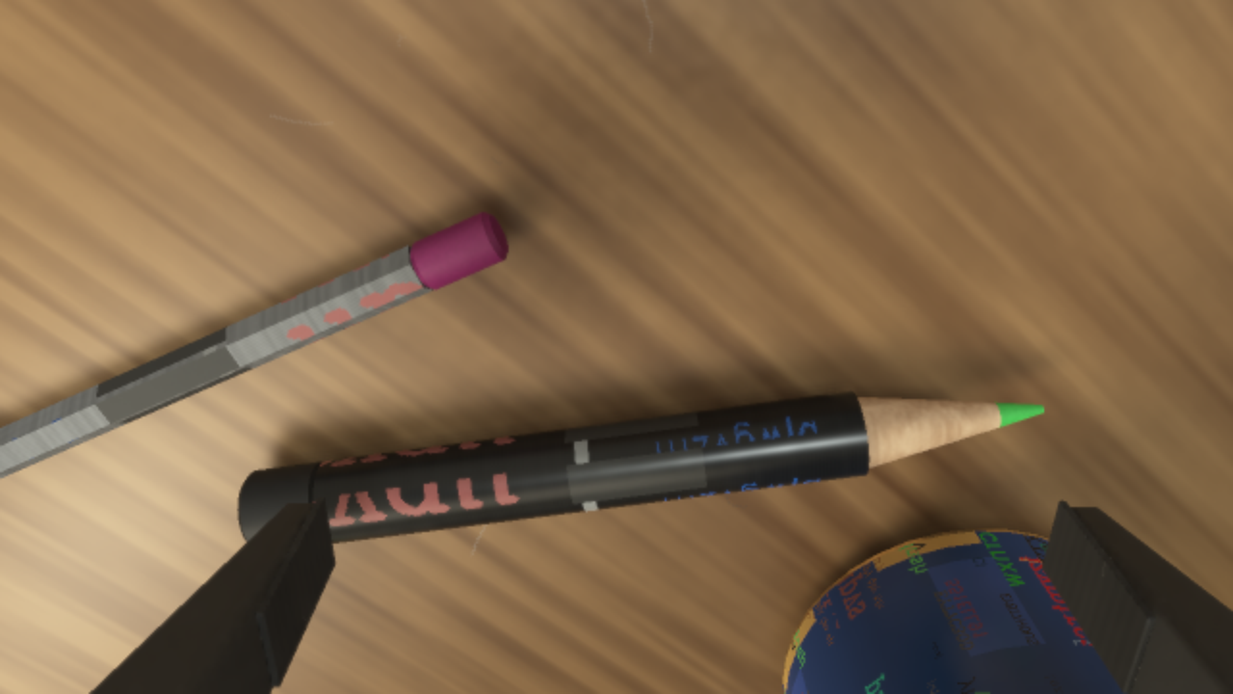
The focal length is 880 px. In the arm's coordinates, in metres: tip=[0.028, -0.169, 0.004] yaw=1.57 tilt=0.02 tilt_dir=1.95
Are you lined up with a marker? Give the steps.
Marker: pixel (617, 463)
Where the gripper would land: (677, 441)
Gap right in the image ~ -0.010 m
Gap up in the image ~ -0.003 m
Image right, in the arm's axes = (cos(yaw), sin(yaw)) = (cos(1.57), sin(1.57)) = (0.001, 1.000)
Image up, in the arm's axes = (-sin(yaw), cos(yaw)) = (-1.000, 0.001)
Move = gap right * image right + gap up * image up = -0.010 * (0.001, 1.000) + (-0.003) * (-1.000, 0.001) = (0.003, -0.010) m
Goal = tip + move = (0.028, -0.169) + (0.003, -0.010) = (0.031, -0.179) m
Distance to move = sqrt(0.003**2 + (-0.010)**2) = 0.010 m
Lined up (within 0.02 m)? 0.010 < 0.02, so yes
